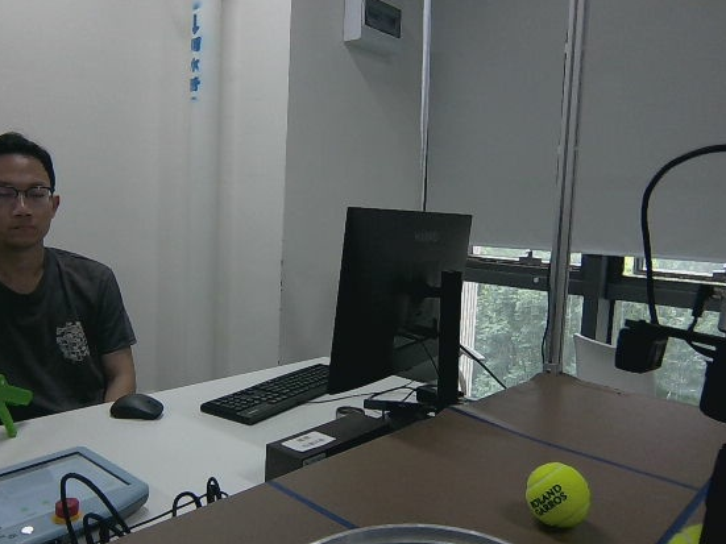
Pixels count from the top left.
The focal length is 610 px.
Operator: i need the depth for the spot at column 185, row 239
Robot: Approximately 253.6 centimeters.
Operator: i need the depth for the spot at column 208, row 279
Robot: Approximately 254.3 centimeters.
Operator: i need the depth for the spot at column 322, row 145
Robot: Approximately 248.0 centimeters.
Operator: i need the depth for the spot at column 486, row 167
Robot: Approximately 289.1 centimeters.
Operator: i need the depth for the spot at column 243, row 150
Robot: Approximately 245.5 centimeters.
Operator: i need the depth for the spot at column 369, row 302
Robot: Approximately 105.1 centimeters.
